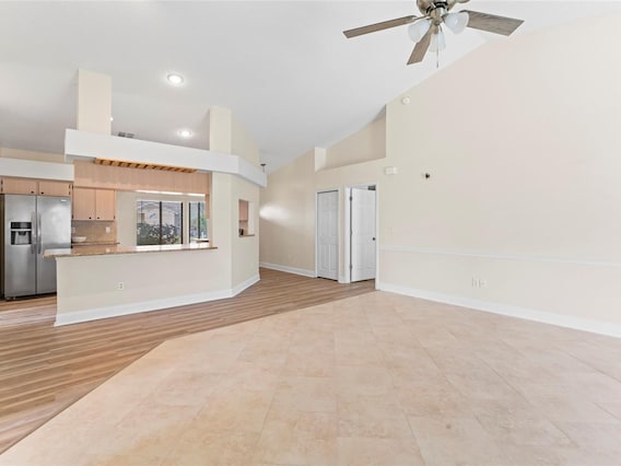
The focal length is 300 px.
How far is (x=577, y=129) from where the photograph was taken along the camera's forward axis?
367 cm

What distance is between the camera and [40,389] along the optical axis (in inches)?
93.5

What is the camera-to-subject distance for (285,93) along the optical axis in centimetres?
496

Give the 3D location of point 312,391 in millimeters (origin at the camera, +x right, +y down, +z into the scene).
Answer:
(15, 1221, 2301)

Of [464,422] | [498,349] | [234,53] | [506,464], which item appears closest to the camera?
[506,464]

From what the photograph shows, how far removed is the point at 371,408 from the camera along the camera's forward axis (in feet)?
6.80

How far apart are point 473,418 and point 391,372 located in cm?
73

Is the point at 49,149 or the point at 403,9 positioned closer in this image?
the point at 403,9

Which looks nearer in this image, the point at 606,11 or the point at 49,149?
the point at 606,11

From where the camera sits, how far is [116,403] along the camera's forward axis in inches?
84.9

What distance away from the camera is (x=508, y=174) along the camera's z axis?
422 cm

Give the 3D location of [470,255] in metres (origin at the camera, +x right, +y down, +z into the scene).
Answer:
(2.52, 0.35, 4.63)

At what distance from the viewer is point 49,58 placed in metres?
3.61

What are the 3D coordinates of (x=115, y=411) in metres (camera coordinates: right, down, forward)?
(-1.33, 1.22, 2.05)

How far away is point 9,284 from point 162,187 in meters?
3.15

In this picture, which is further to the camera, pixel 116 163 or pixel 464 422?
pixel 116 163

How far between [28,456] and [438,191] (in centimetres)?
535

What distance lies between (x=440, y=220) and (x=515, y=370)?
110 inches

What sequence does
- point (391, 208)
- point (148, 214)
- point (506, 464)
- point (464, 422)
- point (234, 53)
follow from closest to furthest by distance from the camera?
point (506, 464) < point (464, 422) < point (234, 53) < point (391, 208) < point (148, 214)

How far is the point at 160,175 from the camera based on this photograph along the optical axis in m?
4.79

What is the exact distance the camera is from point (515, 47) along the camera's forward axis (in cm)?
414

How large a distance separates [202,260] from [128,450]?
3.48 meters

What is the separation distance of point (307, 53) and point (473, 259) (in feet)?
12.8
